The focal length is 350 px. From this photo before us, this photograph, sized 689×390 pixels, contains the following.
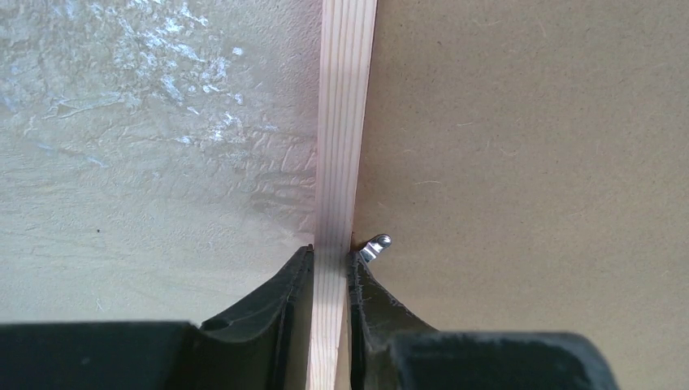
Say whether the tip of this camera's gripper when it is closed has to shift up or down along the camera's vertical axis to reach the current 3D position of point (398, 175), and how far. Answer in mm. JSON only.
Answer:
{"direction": "up", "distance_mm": 33}

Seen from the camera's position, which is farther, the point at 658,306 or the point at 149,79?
the point at 658,306

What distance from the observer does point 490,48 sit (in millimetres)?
111

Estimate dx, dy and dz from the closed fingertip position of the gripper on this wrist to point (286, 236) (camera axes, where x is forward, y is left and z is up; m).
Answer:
(0.011, 0.021, 0.007)

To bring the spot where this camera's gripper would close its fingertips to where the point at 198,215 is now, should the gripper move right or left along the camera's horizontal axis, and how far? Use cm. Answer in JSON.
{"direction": "left", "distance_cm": 5.8}

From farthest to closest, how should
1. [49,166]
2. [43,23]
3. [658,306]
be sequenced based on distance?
[658,306] > [49,166] > [43,23]

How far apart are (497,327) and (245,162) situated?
15.8 centimetres

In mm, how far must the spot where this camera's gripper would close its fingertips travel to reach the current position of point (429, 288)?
56

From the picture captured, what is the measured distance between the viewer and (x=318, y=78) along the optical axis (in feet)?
0.390

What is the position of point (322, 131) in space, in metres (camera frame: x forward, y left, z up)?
(0.119, 0.009, 0.023)

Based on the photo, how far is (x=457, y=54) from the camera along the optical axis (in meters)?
0.112

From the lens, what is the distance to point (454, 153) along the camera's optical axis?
0.133 m

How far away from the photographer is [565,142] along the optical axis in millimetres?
130

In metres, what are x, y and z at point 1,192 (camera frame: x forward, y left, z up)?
(0.144, 0.146, 0.002)

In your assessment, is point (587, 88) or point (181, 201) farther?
point (181, 201)

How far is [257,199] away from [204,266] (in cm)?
5.2

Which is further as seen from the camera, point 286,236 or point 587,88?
point 286,236

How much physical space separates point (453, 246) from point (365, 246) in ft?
0.131

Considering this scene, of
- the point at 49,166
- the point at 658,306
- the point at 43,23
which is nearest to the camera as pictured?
the point at 43,23

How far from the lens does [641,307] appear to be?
18.1cm

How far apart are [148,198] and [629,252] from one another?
0.218 meters

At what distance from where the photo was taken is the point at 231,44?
0.369 ft

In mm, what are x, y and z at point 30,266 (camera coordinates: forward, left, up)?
(169, 157, -33)

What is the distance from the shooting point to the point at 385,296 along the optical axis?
9.3 centimetres

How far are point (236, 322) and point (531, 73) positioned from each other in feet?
0.382

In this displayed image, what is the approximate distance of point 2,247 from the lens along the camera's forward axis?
0.162 meters

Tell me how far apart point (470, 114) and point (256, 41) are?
0.077 metres
